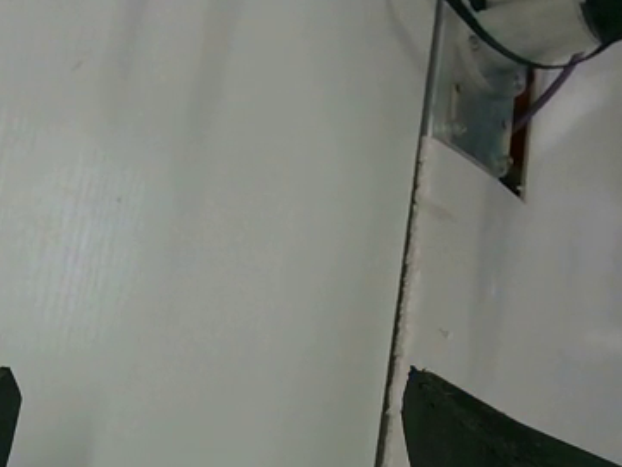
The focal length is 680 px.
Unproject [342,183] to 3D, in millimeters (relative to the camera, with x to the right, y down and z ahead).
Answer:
(17, -28, 395)

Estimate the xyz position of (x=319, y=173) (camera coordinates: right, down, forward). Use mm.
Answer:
(4, -33, 383)

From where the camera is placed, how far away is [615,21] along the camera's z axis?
434mm

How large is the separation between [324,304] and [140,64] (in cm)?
15.9

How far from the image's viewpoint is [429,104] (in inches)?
18.28

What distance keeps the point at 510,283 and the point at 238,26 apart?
0.285 m

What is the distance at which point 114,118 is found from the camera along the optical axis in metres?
0.292

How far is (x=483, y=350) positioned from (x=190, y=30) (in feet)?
0.965

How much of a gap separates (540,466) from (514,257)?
0.446 metres

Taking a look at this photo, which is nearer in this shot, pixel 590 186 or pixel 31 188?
pixel 31 188

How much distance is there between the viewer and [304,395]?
357mm

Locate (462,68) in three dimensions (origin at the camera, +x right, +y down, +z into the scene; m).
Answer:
(0.101, -0.111, 0.486)

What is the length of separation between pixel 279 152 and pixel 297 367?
0.114 m

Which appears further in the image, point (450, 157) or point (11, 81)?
point (450, 157)

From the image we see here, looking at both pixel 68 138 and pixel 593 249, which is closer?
pixel 68 138

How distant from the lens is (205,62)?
332 mm

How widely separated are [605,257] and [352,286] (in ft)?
1.137

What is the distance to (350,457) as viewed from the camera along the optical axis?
37.8cm

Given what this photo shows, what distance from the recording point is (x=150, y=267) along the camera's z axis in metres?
0.297

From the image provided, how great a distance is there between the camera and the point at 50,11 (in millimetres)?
276

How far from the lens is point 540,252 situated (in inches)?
21.68

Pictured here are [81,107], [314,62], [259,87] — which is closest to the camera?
[81,107]

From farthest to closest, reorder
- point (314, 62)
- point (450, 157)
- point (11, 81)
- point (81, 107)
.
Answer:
1. point (450, 157)
2. point (314, 62)
3. point (81, 107)
4. point (11, 81)
